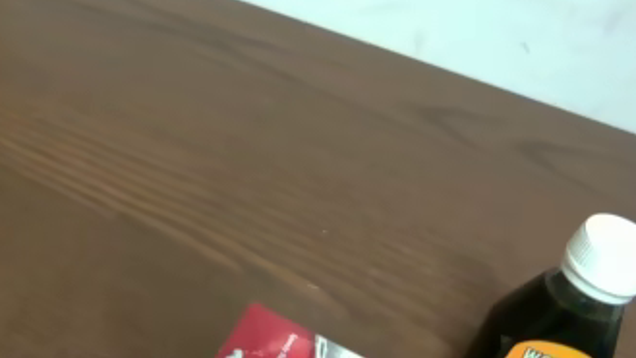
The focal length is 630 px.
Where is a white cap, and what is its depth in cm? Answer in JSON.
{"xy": [613, 258], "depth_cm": 23.1}
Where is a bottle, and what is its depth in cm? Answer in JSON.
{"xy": [540, 355], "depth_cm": 25.9}
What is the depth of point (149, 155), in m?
0.41
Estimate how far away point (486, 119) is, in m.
0.54
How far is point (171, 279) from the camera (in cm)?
32.9
